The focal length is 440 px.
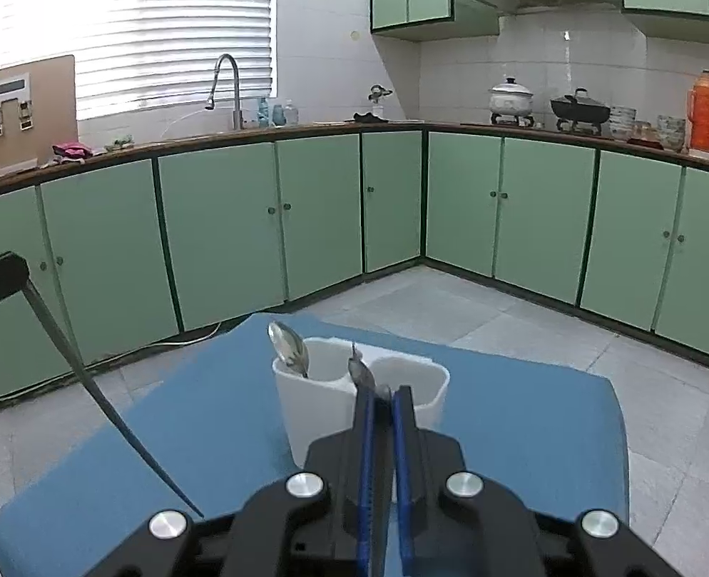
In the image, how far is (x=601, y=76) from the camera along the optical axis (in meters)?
1.767

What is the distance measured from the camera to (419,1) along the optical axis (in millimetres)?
2005

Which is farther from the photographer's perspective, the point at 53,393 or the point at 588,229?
the point at 588,229

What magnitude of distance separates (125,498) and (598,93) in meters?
2.385

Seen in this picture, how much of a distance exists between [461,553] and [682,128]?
181.3 centimetres

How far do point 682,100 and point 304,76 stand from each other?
1.952 metres

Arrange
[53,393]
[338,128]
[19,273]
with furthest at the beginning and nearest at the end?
[338,128] > [53,393] > [19,273]

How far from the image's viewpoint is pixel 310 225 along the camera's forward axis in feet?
6.118

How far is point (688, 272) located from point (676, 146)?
48.7 centimetres

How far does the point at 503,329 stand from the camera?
67.50 inches

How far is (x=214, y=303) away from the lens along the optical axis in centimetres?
168.9

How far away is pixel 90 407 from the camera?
4.174 ft

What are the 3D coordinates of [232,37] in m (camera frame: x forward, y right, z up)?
(1.878, -0.629, 1.249)

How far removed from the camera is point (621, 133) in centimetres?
145.1

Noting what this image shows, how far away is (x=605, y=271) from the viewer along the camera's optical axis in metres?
1.586

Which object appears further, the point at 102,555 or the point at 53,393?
the point at 53,393

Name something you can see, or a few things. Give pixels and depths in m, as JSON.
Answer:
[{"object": "white two-compartment holder", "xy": [338, 405], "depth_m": 0.362}, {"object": "blue cloth", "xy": [210, 455], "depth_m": 0.436}]

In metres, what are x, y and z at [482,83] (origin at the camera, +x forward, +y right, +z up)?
(2.344, 0.748, 1.228)
